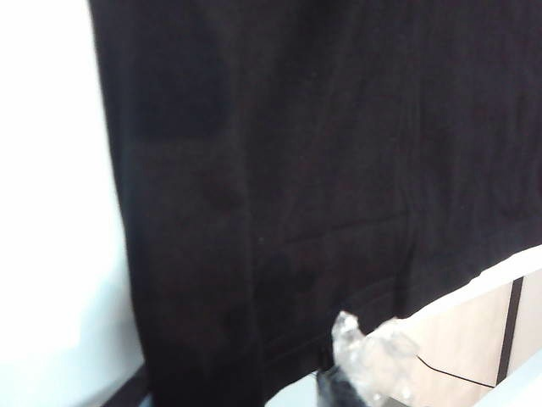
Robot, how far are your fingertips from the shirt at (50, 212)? The shirt at (50, 212) is 54 millimetres away.
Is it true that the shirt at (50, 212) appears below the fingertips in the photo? No.
